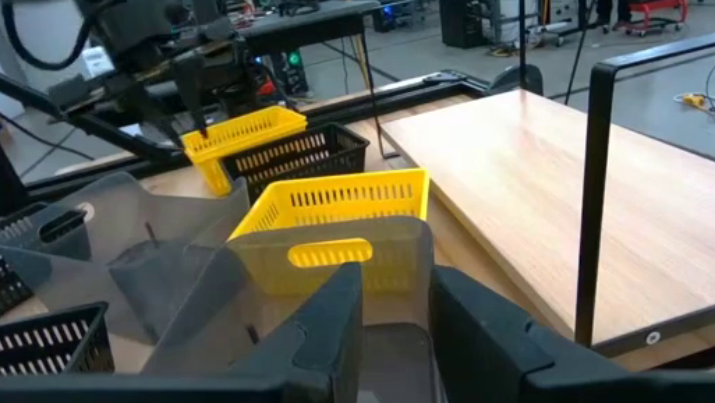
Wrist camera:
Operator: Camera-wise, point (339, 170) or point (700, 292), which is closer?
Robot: Point (700, 292)
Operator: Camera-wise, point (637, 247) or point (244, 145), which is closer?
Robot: Point (637, 247)
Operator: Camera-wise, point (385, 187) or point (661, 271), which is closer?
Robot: Point (661, 271)
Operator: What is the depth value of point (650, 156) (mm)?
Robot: Around 394 millimeters
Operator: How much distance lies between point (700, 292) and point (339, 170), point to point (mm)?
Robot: Around 368 millimeters
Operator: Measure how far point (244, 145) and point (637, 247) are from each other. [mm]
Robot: Around 425 millimeters
